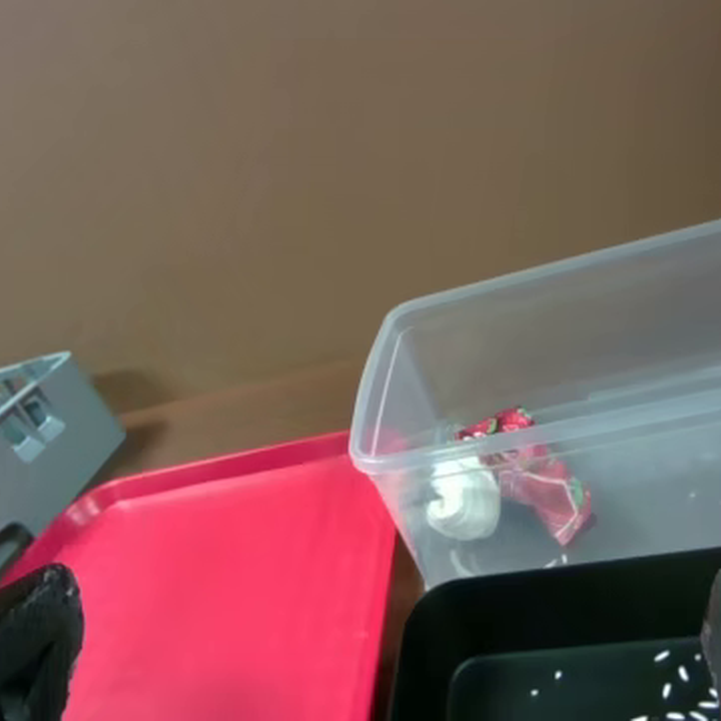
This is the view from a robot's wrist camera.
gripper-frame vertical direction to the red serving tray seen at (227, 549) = down
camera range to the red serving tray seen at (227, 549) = 17 in
